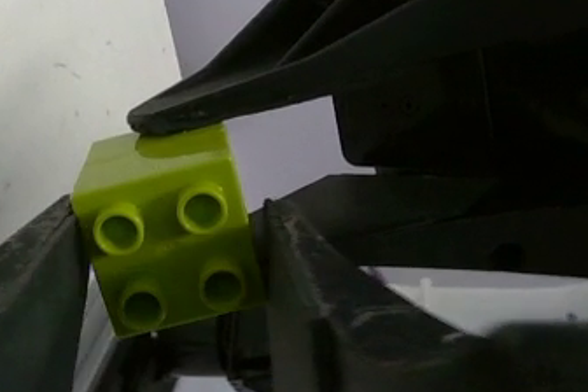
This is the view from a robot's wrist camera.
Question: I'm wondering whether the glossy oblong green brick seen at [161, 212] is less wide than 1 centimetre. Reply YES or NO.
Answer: NO

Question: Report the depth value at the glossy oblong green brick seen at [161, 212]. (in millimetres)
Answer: 131

